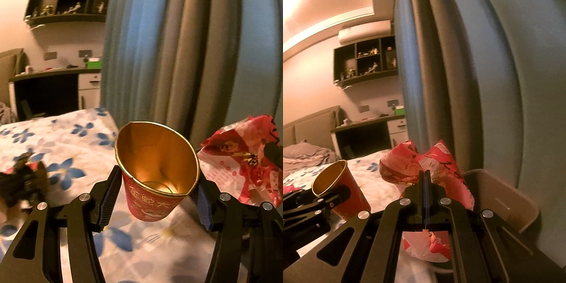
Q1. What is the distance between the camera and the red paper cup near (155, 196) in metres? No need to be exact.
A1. That's 0.09 m.

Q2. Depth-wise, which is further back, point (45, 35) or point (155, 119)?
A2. Point (45, 35).

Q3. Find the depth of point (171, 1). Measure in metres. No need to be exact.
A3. Maybe 0.35 m.

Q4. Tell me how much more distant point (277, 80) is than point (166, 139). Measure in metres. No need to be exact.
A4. 0.08 m.

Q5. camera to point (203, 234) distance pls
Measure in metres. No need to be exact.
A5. Maybe 0.19 m.

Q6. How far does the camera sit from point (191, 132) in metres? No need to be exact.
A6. It's roughly 0.44 m from the lens.

